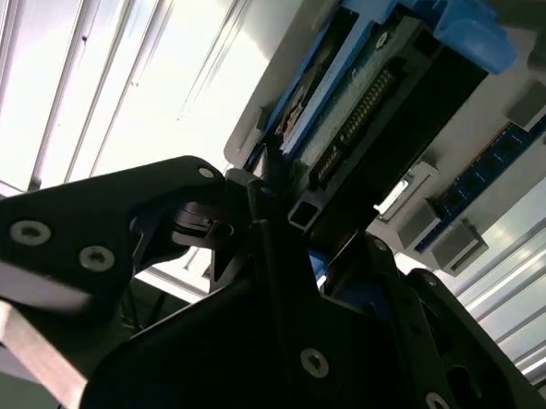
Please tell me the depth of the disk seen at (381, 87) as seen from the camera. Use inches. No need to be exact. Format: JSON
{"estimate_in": 4}
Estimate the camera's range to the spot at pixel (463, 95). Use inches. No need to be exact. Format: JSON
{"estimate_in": 4}
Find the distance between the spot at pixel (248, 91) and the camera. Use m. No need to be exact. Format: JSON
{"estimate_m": 0.25}
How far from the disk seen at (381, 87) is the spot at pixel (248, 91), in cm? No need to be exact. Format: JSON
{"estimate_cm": 16}
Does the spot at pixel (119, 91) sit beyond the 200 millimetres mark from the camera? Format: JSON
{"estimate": true}
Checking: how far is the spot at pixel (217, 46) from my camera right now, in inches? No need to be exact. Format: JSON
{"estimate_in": 9}
